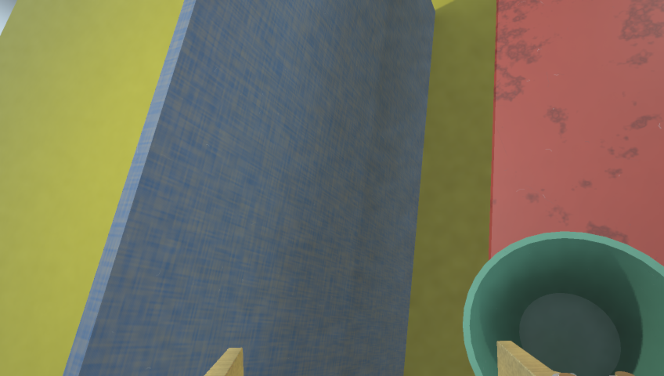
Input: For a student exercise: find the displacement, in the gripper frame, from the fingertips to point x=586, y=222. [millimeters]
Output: 157 millimeters right; 40 millimeters up; 123 millimeters forward.
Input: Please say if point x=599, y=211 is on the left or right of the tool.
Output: Right.
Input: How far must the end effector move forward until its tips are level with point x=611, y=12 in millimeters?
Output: About 159 millimeters.
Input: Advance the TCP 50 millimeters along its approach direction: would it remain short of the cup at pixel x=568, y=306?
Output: Yes.
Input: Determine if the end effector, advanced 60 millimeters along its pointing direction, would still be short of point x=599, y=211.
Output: Yes.
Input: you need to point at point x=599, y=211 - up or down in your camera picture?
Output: Up.
